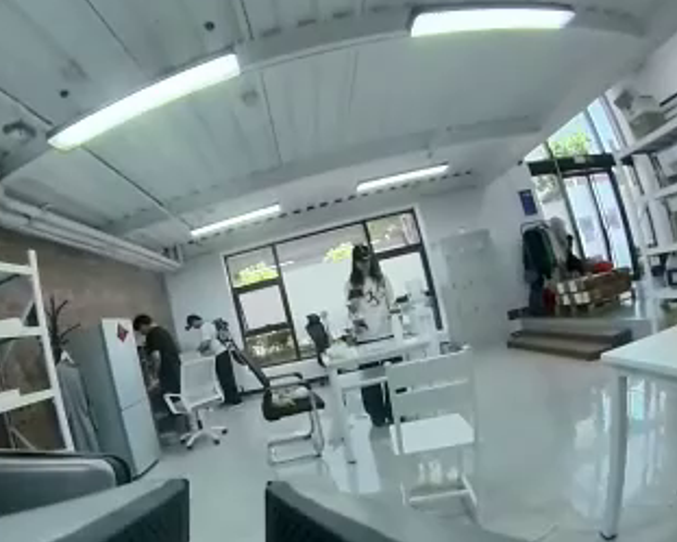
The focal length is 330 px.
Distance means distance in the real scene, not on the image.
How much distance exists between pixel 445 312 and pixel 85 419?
4.684 m

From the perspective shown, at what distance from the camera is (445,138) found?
12.674ft

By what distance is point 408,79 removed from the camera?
2786mm

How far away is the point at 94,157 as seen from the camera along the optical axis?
2256mm

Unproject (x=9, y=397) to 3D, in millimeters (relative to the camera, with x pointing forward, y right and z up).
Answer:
(1098, -1756, -656)

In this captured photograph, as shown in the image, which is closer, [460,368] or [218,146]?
[460,368]

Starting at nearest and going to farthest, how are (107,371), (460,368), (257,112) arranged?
(460,368)
(107,371)
(257,112)

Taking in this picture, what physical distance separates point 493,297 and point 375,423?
3.026 m

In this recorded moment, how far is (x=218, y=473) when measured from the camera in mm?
2212

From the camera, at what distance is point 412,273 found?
5039 mm

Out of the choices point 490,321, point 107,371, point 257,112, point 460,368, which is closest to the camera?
point 460,368

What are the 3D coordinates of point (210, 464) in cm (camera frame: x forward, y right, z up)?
(239.2, -104.9, -170.6)

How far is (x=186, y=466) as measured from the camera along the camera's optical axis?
7.763ft

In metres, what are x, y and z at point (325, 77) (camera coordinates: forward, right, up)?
(2.487, -0.033, 1.513)

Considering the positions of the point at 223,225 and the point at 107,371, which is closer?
the point at 107,371

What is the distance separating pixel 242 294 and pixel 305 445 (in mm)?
2388

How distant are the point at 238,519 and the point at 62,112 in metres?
2.959

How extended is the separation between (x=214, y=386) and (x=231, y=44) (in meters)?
3.113

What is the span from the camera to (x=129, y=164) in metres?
2.571

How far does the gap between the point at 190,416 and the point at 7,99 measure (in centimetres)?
331.8

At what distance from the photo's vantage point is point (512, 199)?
5173 millimetres

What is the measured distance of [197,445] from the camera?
115.45 inches
